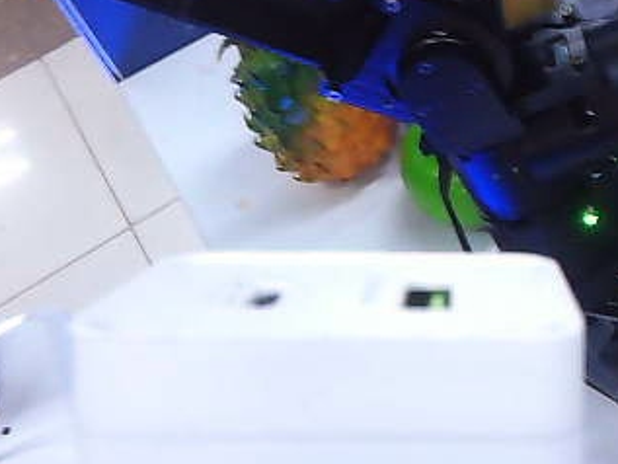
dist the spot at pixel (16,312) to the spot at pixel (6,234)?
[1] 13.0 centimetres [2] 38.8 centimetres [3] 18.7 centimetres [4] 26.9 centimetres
3
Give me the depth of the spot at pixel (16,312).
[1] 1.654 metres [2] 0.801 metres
1
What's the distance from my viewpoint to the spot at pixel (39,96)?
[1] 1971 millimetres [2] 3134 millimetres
1
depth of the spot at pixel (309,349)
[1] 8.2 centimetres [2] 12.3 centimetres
1
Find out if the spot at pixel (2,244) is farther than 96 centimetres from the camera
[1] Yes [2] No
1
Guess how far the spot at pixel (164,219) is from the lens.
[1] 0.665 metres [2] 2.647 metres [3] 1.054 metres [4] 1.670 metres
4
